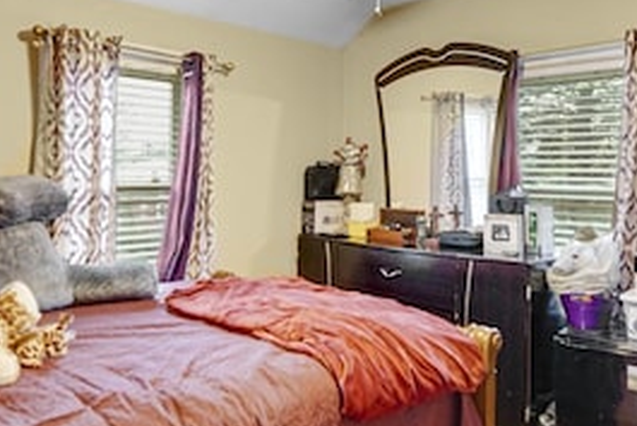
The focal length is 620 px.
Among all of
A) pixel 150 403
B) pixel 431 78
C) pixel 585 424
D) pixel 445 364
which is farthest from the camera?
pixel 431 78

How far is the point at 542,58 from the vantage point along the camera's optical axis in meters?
3.48

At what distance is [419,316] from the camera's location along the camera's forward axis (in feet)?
7.68

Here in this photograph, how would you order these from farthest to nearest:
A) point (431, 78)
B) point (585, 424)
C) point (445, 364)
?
1. point (431, 78)
2. point (585, 424)
3. point (445, 364)

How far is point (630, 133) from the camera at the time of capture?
3.09 meters

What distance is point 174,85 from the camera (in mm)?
3677

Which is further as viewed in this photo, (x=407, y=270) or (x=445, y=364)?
(x=407, y=270)

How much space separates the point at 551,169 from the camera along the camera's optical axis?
3580 millimetres

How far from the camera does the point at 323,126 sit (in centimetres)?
448

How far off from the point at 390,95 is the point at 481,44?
0.73m

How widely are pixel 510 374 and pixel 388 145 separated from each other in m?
1.77

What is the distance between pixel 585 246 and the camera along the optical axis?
3070 mm

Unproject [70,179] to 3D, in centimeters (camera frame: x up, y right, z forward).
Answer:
(18, -125, 309)

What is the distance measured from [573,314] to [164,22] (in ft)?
8.78

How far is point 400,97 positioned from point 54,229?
234 cm

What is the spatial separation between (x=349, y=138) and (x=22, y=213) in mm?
2475

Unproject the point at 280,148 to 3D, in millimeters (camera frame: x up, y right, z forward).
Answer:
(454, -266, 4214)

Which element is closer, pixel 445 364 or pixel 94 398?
pixel 94 398

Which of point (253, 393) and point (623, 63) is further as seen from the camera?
point (623, 63)

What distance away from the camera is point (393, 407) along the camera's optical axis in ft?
6.18

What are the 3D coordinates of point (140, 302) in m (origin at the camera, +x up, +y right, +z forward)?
(-0.40, -0.81, 2.82)

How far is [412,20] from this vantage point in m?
4.11

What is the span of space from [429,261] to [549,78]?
1.24 m
